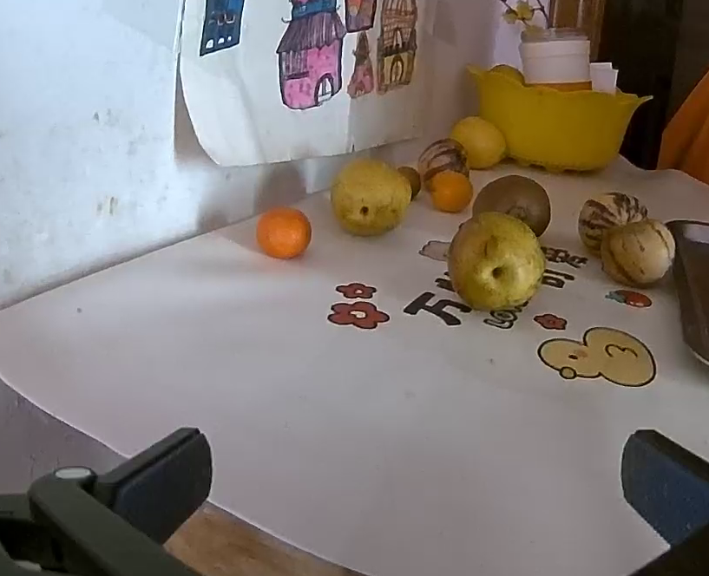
Distance of the spot at (326, 513) from the lens in cm? Roughly is fine. Answer in JSON.
Answer:
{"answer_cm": 20}
Locate a yellow bowl with one point. Answer in JSON.
Answer:
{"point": [554, 119]}
Taking 70cm as the threshold, is the yellow pear @ (496, 259) beyond it from the camera? Answer in JSON.
Answer:
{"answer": false}
